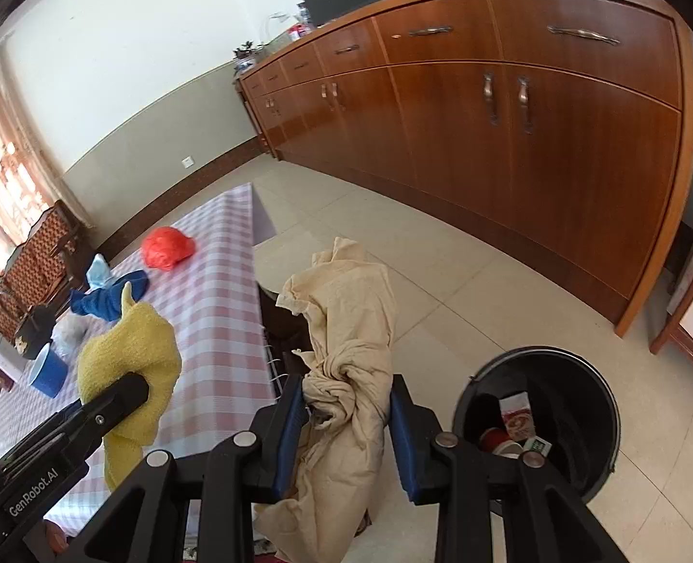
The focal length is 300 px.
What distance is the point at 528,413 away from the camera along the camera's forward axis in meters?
0.388

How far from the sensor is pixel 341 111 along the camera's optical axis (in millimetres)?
1067

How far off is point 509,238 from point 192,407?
848mm

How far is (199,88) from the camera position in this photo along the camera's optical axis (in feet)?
6.310

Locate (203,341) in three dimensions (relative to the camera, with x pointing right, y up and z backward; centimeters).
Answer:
(-12.4, -5.0, -23.2)

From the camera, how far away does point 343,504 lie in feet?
0.251

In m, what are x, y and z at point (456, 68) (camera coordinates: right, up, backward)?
(0.261, 0.516, -0.537)

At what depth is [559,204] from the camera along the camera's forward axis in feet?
1.764

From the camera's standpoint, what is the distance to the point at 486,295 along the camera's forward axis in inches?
28.83

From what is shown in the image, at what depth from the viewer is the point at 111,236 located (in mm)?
2079

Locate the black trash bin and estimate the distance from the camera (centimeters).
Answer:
(576, 389), 32.3 centimeters

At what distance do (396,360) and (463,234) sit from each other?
0.504 meters

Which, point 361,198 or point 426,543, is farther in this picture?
point 361,198

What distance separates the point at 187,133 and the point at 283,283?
6.762ft

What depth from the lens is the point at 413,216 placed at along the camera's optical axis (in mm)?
1076

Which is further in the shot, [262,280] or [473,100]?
[262,280]

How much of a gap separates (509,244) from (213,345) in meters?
0.817

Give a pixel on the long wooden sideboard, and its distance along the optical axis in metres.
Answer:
[557,133], 0.436 metres

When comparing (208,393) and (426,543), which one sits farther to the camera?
(426,543)

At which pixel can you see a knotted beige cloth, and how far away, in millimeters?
[350, 331], 118 millimeters
